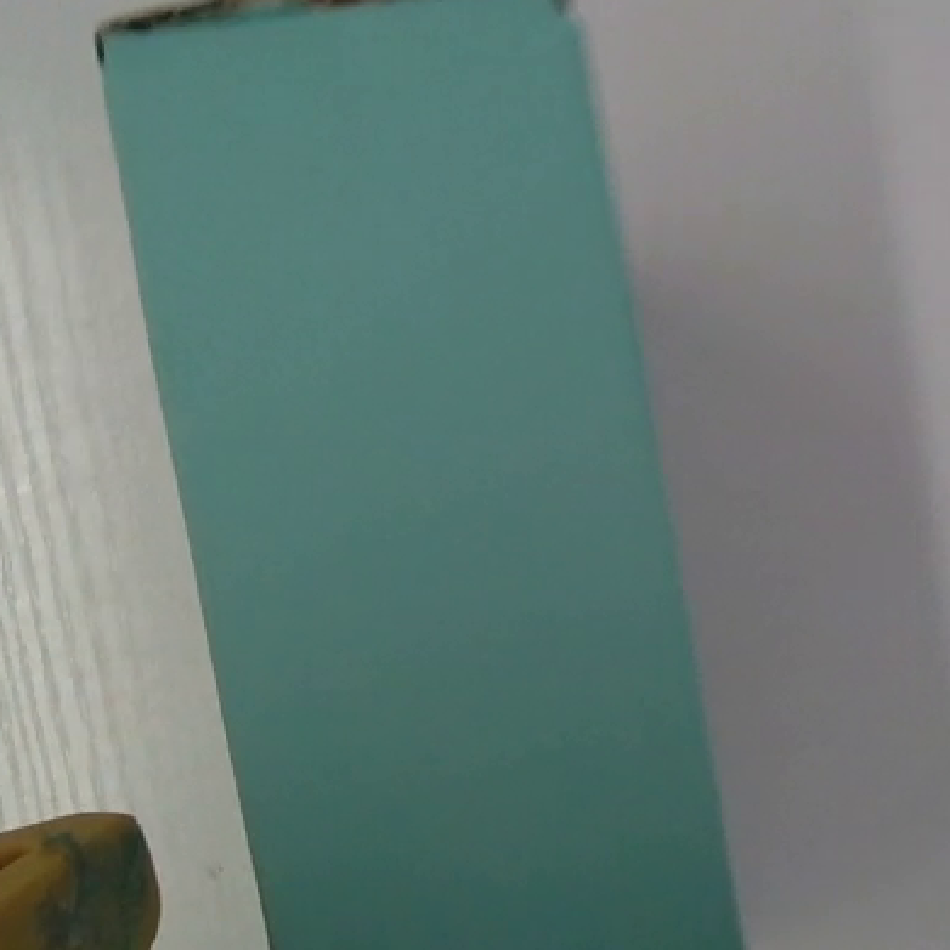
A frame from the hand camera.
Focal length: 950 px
Question: How far should the fingers shift up or down, in the wrist frame, to be in line with the paper box seen at (411, 562)?
Answer: In the eye-in-hand camera, the up/down gap between the gripper's aim and the paper box seen at (411, 562) is 3.4 cm up.

Question: The gripper needs to line up with the paper box seen at (411, 562); what side-to-side move does that take?
Answer: The lateral move that lines the hand up with the paper box seen at (411, 562) is 1.8 cm to the left.

Question: camera to the paper box seen at (411, 562) distance pls
Answer: The paper box seen at (411, 562) appears at a camera distance of 8.1 cm.

